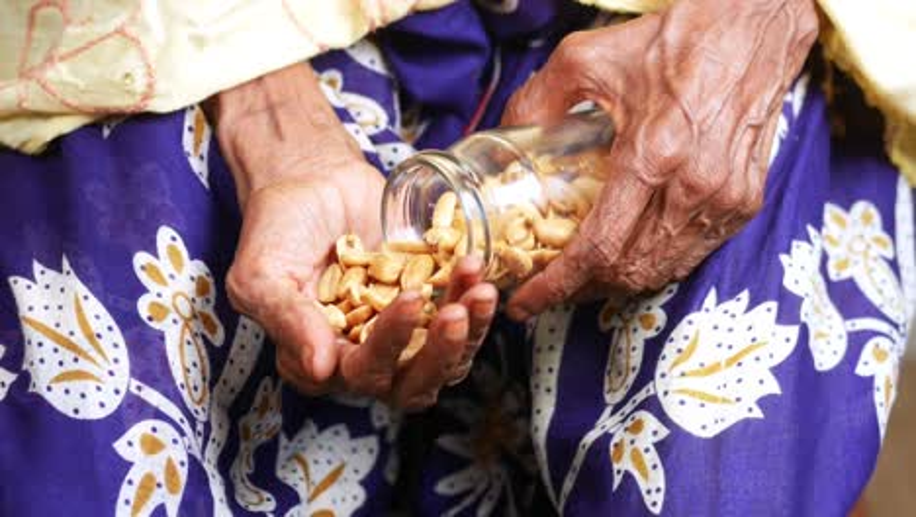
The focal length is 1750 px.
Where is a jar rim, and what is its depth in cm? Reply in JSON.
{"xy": [453, 185], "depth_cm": 71.8}
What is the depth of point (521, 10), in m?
0.866
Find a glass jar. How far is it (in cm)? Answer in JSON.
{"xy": [500, 194], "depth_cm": 74.1}
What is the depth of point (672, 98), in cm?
75.8
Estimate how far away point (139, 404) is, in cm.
72.8
